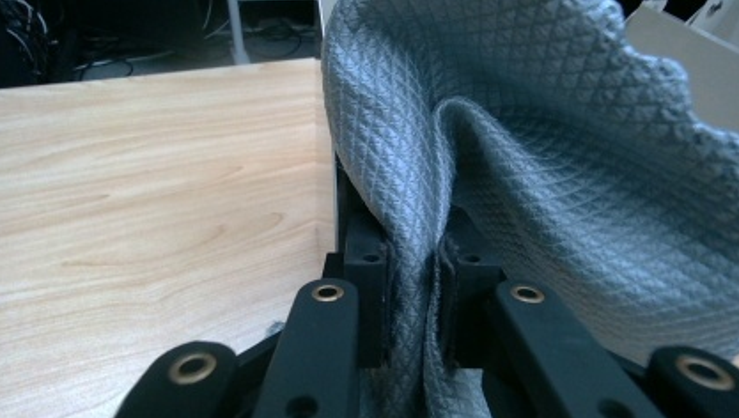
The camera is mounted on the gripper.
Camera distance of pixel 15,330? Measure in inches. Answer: I'd say 8.2 in.
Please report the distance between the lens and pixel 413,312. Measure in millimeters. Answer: Its depth is about 84 mm.
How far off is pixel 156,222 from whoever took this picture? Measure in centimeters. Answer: Somewhere near 26.9 cm.
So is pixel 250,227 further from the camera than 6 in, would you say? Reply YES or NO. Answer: YES
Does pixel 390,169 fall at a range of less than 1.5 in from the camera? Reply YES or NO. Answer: NO
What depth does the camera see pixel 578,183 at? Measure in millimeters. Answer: Its depth is about 94 mm.
